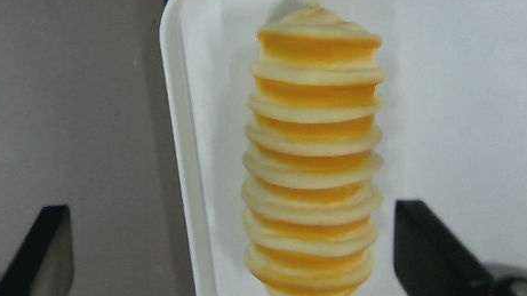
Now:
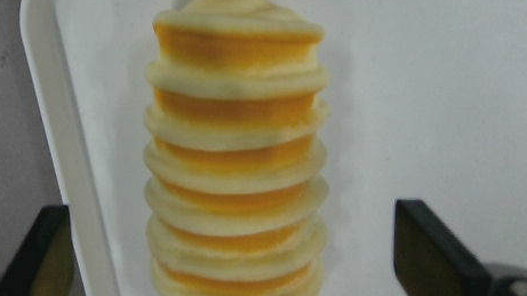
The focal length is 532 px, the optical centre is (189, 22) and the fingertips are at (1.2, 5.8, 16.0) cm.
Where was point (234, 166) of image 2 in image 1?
[319, 135]
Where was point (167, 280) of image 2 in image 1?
[260, 228]
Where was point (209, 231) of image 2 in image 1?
[299, 185]
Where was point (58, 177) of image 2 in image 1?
[179, 151]
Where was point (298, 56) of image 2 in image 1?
[366, 56]
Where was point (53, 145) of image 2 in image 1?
[177, 125]
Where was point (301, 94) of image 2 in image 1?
[368, 83]
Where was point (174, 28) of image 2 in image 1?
[277, 34]
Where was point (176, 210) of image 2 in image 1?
[272, 171]
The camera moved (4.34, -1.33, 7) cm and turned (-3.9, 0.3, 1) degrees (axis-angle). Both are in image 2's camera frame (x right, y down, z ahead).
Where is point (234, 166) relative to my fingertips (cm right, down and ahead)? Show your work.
In image 1: (319, 135)
Lens distortion: small
Corrected for the turn = (319, 135) rotated by (3.9, -0.3, -1) degrees = (316, 95)
Shift in x = 316 - 234 = 82 px
Pixels from centre = 316 - 189 = 127 px
Depth = (focal length * move right - pixels from centre * move ahead) / shift = (532 * 4.34 - 127 * 7) / 82 = (2308.88 - 889) / 82 = 1419.88 / 82 = 17.3 cm
Right of the camera = (x - centre x) * depth / focal length = (234 - 189) * 17.3 / 532 = 1.5 cm
Down from the camera = (y - centre y) * depth / focal length = (166 - 22) * 17.3 / 532 = 4.7 cm
From the fingertips = (right, down, depth) - fingertips = (1.5, 4.7, 17.3) - (1.2, 5.8, 16.0) = (0.3, -1.1, 1.3) cm
Between the fingers? maybe
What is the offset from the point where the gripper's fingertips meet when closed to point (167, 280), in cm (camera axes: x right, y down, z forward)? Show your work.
In image 1: (260, 228)
Lens distortion: small
Corrected for the turn = (260, 228) rotated by (3.9, -0.3, -1) degrees = (259, 186)
Shift in y = 186 - 280 = -94 px
Pixels from centre = 186 - 22 = 164 px
Depth = (focal length * move down - pixels from centre * move ahead) / shift = (532 * (-1.33) - 164 * 7) / (-94) = (-707.56 - 1148) / (-94) = -1855.56 / (-94) = 19.7 cm
Right of the camera = (x - centre x) * depth / focal length = (167 - 189) * 19.7 / 532 = -0.8 cm
Down from the camera = (y - centre y) * depth / focal length = (280 - 22) * 19.7 / 532 = 9.6 cm
From the fingertips = (right, down, depth) - fingertips = (-0.8, 9.6, 19.7) - (1.2, 5.8, 16.0) = (-2.0, 3.8, 3.7) cm
Between the fingers? no
